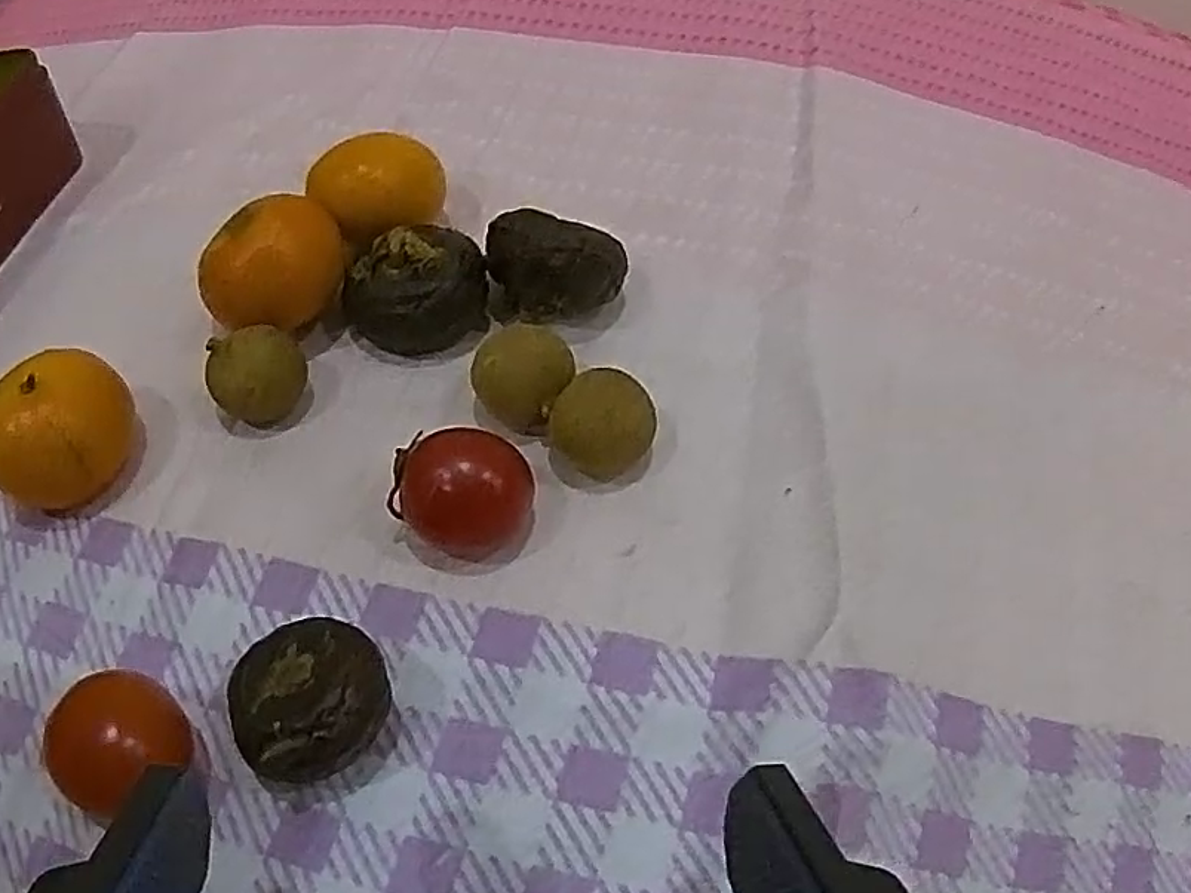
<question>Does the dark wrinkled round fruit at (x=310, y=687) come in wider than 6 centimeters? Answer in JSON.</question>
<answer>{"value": false}</answer>
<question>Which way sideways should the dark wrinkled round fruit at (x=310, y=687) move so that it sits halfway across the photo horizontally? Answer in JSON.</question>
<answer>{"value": "right"}</answer>
